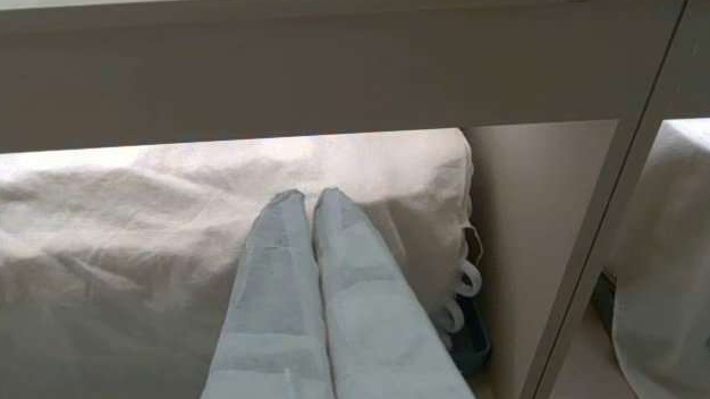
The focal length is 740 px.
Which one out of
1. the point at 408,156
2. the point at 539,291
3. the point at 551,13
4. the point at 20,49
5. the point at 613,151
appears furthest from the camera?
the point at 408,156

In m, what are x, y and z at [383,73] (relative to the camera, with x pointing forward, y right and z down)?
(0.480, 0.016, -0.080)

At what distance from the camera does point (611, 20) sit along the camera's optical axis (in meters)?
0.488

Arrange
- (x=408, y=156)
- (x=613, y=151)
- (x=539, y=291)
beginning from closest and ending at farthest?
(x=613, y=151), (x=539, y=291), (x=408, y=156)

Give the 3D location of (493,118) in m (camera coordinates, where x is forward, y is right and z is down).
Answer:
(0.524, 0.092, -0.054)

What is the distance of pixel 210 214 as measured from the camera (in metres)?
0.746

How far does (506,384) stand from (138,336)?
387 millimetres

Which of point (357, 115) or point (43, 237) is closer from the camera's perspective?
point (357, 115)

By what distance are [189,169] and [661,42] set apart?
457 millimetres

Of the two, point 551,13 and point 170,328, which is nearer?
point 551,13

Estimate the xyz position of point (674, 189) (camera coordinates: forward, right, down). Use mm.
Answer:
(816, 326, -8)

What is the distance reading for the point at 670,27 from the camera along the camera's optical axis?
0.501 metres

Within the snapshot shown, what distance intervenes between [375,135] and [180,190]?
21.5cm

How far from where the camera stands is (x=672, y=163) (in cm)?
80.5

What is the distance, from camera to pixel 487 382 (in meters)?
0.829

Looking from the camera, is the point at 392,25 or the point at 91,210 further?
the point at 91,210

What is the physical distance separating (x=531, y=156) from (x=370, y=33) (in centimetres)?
28.8

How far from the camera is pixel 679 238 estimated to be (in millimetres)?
826

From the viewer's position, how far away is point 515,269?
2.442 feet

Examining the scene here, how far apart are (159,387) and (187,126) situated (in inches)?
14.79

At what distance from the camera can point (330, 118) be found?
0.498 meters

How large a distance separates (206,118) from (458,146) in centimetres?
36.9

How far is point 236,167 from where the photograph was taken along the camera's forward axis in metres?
0.773
